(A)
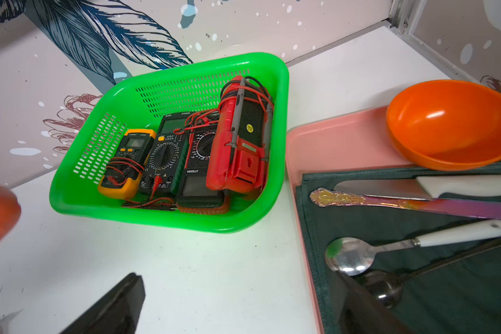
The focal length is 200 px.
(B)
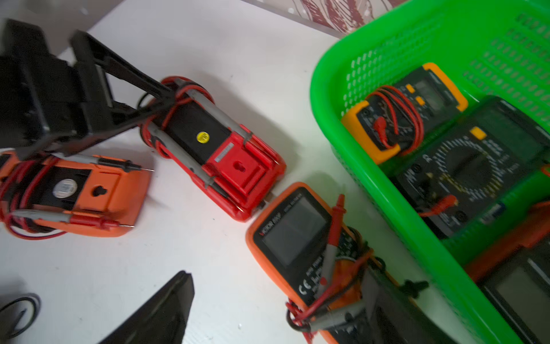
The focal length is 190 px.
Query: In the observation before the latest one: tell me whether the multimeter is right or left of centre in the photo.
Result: Left
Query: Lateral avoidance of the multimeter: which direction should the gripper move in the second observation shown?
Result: Left
